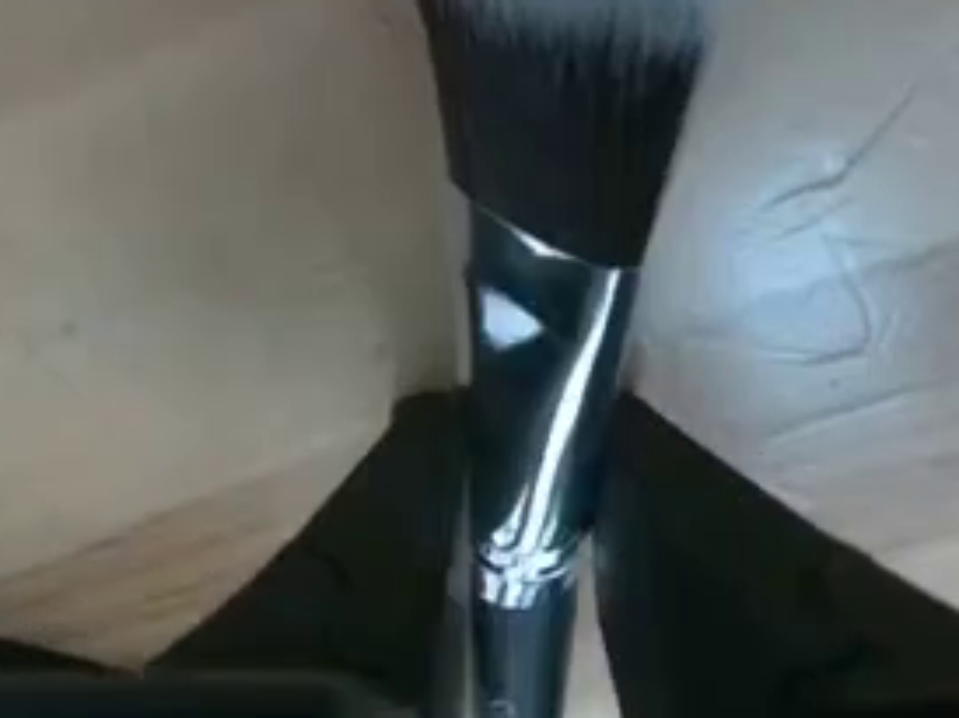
Question: How wide does the hand have to open to take the silver ferrule near <551, 302>?
Answer: 1.1 cm

Question: What's the camera's distance to the silver ferrule near <551, 302>?
(A) 4.6 cm (B) 8.5 cm
Answer: (B) 8.5 cm

